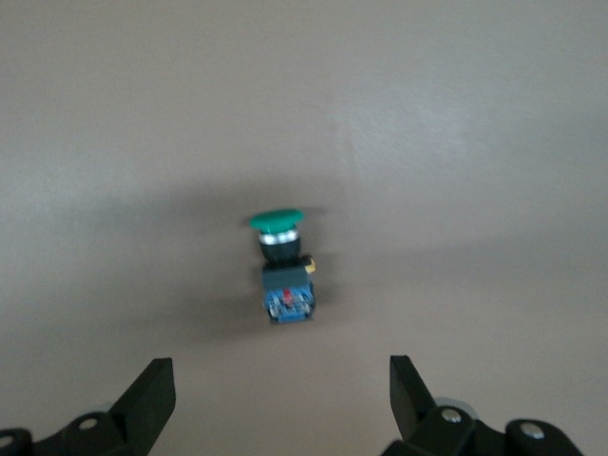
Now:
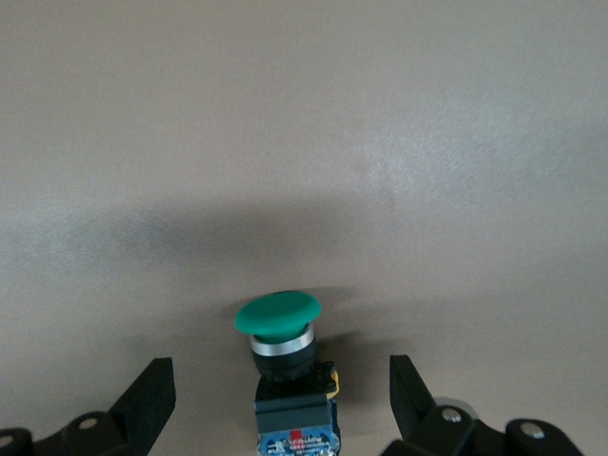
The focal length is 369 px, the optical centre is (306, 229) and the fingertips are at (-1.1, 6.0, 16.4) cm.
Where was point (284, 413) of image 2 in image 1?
[279, 278]
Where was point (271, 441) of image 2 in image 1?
[271, 296]
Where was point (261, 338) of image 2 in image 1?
[266, 233]
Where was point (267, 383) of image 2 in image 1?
[269, 261]
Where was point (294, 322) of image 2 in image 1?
[287, 222]
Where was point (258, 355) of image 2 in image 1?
[264, 244]
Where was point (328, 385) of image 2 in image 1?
[307, 263]
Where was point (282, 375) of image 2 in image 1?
[279, 256]
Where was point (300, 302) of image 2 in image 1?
[290, 214]
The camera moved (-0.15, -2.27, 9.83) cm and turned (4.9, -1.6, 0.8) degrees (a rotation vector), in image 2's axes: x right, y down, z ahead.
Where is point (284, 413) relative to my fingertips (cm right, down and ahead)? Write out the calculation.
Match in image 1: (279, 278)
Lens distortion: small
Corrected for the turn = (279, 278) rotated by (-4.9, 1.6, -0.8) degrees = (290, 311)
Disparity in y = 311 − 413 = -102 px
Pixels from centre = 311 − 229 = 82 px
Depth = (focal length × move down − pixels from centre × move ahead) / disparity = (369 × (-2.27) − 82 × 9.83) / (-102) = (-837.63 − 806.06) / (-102) = -1643.69 / (-102) = 16.1 cm
Right of the camera = (x − centre x) × depth / focal length = (284 − 306) × 16.1 / 369 = -1.0 cm
Down from the camera = (y − centre y) × depth / focal length = (413 − 229) × 16.1 / 369 = 8.0 cm
Offset = (right, down, depth) − fingertips = (-1.0, 8.0, 16.1) − (-1.1, 6.0, 16.4) = (0.1, 2.0, -0.3) cm
Between the fingers? no
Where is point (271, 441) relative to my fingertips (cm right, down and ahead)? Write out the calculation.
Match in image 1: (271, 296)
Lens distortion: small
Corrected for the turn = (271, 296) rotated by (-4.9, 1.6, -0.8) degrees = (282, 329)
Disparity in y = 329 − 441 = -112 px
Pixels from centre = 329 − 229 = 100 px
Depth = (focal length × move down − pixels from centre × move ahead) / disparity = (369 × (-2.27) − 100 × 9.83) / (-112) = (-837.63 − 983) / (-112) = -1820.63 / (-112) = 16.3 cm
Right of the camera = (x − centre x) × depth / focal length = (271 − 306) × 16.3 / 369 = -1.5 cm
Down from the camera = (y − centre y) × depth / focal length = (441 − 229) × 16.3 / 369 = 9.4 cm
Offset = (right, down, depth) − fingertips = (-1.5, 9.4, 16.3) − (-1.1, 6.0, 16.4) = (-0.4, 3.4, -0.1) cm
Between the fingers? no
